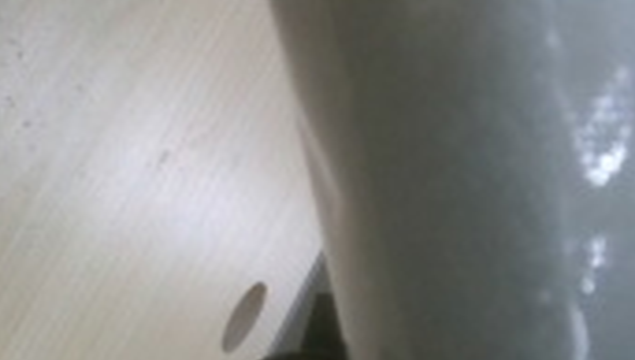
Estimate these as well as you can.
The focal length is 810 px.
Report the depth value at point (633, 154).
Approx. 6 cm
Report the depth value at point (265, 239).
Approx. 52 cm
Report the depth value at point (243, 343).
Approx. 57 cm
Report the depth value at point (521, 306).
Approx. 6 cm
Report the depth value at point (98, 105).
Approx. 30 cm
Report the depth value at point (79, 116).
Approx. 30 cm
